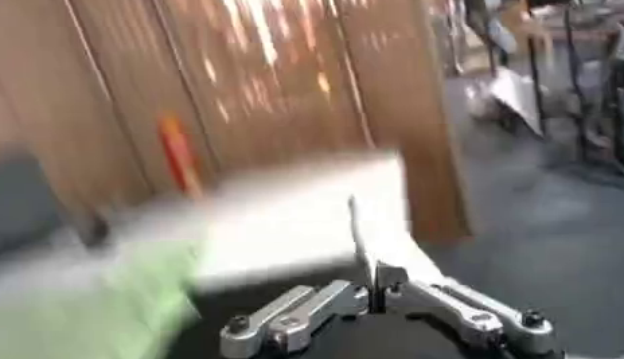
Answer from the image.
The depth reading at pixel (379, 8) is 102.0 cm.
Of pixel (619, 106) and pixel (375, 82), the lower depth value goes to pixel (375, 82).
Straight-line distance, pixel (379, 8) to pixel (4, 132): 110.3 cm.
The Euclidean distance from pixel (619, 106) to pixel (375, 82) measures 173.7 cm.
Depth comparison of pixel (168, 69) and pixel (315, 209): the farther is pixel (168, 69).
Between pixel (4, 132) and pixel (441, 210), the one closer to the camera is pixel (441, 210).
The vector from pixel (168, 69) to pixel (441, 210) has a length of 91.6 cm.
